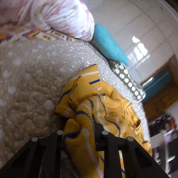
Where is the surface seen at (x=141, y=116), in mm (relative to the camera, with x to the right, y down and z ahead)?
(388, 193, 501)

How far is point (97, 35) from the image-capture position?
0.521 meters

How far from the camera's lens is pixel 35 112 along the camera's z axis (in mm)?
84

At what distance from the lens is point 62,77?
0.523 ft

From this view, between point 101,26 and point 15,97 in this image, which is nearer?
point 15,97

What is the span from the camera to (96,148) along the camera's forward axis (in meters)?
0.061

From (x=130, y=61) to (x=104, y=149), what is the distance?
6.926ft

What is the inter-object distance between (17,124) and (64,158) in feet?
0.219

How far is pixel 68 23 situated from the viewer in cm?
29.5

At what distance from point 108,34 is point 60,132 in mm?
653

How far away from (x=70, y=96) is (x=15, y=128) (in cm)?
8.2

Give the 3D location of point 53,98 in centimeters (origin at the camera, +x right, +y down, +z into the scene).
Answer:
(-5.2, 1.4, 11.7)

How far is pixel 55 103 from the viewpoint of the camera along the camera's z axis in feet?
0.373

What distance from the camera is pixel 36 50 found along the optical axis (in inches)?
5.64

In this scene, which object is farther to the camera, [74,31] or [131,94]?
[131,94]

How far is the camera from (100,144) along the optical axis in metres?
0.065

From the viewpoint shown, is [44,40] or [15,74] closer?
[15,74]
